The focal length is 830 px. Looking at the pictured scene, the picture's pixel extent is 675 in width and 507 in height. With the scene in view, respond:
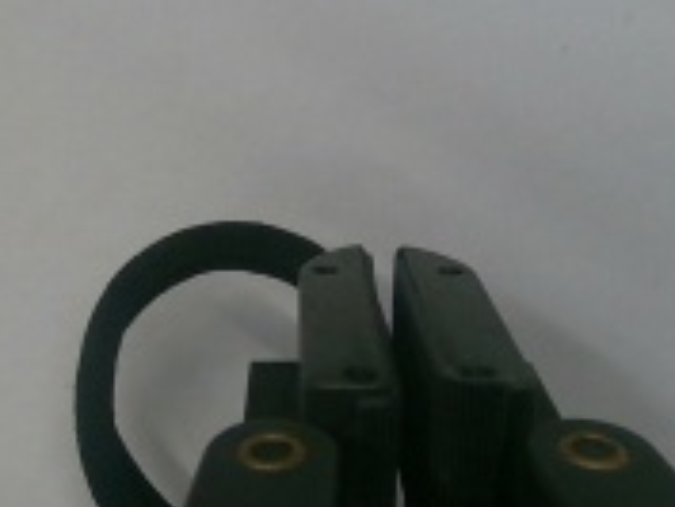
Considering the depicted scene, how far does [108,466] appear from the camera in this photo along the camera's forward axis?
98mm

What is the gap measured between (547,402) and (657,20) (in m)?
0.095

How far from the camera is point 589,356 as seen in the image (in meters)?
0.125

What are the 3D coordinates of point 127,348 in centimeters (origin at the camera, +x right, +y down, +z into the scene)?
(-3.3, 1.5, 13.0)

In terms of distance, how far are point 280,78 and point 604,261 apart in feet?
0.205

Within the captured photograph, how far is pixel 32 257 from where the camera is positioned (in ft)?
0.447

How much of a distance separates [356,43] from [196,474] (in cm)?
10.1

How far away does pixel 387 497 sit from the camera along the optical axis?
0.233 feet

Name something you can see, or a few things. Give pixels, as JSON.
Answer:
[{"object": "thin black ring", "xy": [112, 360]}]

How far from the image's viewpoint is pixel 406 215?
5.33 inches

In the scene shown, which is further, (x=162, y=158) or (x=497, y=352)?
(x=162, y=158)

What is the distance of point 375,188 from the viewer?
137mm

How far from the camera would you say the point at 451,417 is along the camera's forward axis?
70 mm

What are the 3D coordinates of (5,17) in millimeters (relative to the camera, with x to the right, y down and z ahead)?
(-64, -45, 155)

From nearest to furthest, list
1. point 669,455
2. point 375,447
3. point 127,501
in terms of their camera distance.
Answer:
point 375,447 → point 127,501 → point 669,455

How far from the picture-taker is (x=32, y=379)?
0.128 m

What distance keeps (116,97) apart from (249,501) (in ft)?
0.340

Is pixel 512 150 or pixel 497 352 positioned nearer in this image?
pixel 497 352
